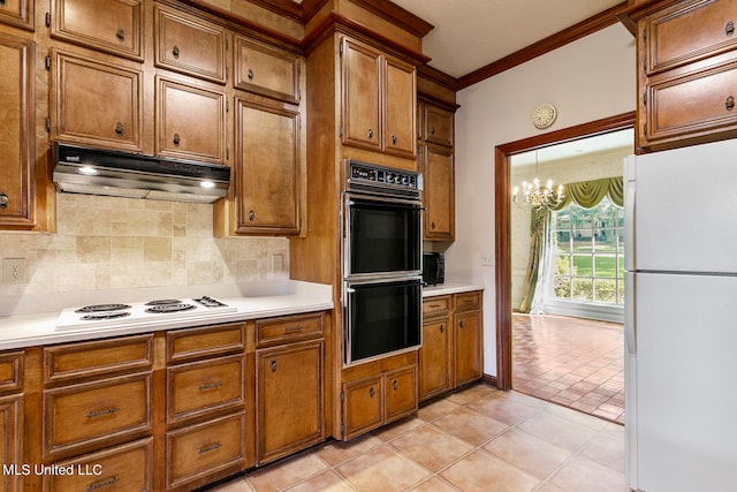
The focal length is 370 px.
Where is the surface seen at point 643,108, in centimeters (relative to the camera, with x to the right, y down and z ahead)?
(152, -76, 204)

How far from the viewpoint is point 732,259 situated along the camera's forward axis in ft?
5.03

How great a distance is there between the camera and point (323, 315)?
7.63ft

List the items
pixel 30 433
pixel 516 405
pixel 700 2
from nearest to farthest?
pixel 30 433, pixel 700 2, pixel 516 405

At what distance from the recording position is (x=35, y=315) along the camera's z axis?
1924 mm

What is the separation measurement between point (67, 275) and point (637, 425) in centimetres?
306

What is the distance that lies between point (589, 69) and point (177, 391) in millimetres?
3425

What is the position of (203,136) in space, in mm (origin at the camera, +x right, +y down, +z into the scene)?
(-983, -651, 2193)

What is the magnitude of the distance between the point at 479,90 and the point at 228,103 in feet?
7.69

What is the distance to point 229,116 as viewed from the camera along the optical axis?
2279 millimetres

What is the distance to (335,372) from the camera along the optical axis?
2320 mm

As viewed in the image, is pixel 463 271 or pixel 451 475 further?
pixel 463 271

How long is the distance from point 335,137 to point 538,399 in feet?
8.70

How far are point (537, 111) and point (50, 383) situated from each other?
11.6 feet

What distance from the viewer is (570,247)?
6875 mm

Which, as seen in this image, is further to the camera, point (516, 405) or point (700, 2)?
point (516, 405)

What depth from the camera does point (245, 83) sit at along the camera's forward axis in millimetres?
2334

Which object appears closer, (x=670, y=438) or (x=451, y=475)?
(x=670, y=438)

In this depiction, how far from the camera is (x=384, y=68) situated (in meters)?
2.54

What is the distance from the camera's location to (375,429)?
2.52 meters

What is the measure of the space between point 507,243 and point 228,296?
237 cm

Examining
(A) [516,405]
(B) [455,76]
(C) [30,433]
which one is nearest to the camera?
(C) [30,433]

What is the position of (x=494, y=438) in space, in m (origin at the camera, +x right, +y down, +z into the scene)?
(0.83, 1.27, 2.44)
